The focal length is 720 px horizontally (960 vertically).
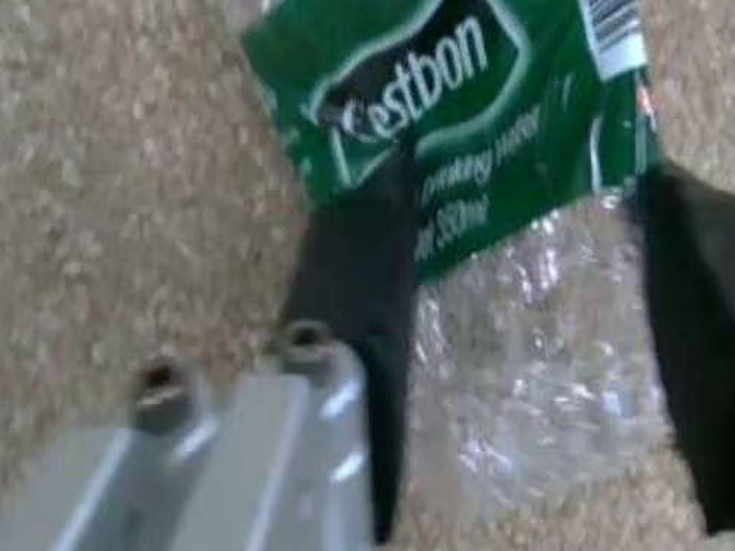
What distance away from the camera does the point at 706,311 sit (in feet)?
0.30

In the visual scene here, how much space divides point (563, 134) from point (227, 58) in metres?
0.08

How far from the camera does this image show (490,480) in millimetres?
169

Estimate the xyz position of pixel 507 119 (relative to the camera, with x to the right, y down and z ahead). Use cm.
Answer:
(2.3, -2.0, 11.7)

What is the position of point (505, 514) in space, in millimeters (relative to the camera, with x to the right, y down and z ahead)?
(33, 42, 171)

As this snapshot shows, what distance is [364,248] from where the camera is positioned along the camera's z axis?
0.10 metres

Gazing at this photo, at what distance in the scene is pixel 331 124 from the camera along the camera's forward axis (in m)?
0.13

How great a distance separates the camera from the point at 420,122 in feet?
0.40

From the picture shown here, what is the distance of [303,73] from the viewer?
12.7cm

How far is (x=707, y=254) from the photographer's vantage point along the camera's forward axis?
94 millimetres

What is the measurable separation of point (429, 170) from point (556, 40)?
0.03 m

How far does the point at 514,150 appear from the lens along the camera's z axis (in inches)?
4.67

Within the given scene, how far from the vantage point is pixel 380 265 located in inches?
3.86

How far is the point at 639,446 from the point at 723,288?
9.5cm

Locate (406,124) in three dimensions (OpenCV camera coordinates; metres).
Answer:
(0.007, -0.020, 0.123)

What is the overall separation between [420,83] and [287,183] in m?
0.05
